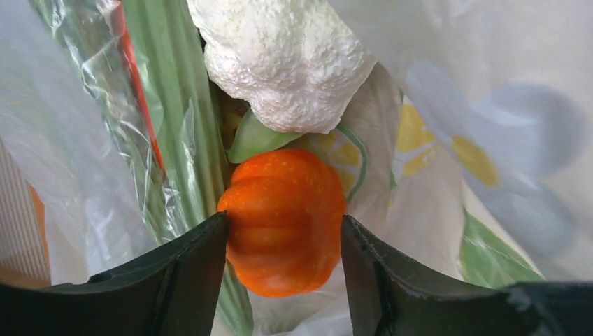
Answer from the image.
**Determine the distance from the plastic bag at (63, 161) to the tomato at (284, 210).**
29.3 centimeters.

**At what distance from the camera does the tomato at (284, 210) appear?**
14.1 centimeters.

**Of the plastic bag at (63, 161) and the cauliflower at (280, 63), which is a longer way from the camera?**
The plastic bag.

**closest to cam between the cucumber at (175, 105) and pixel (33, 271)?**
The cucumber at (175, 105).

**closest to cam between pixel (56, 187) and pixel (391, 255)?**
Pixel (391, 255).

**Give me the range from the camera to pixel (448, 270).**
19.0 centimeters.

**Work out how far pixel (109, 266) is from the camera's viewpoint.**
32.0 centimeters.

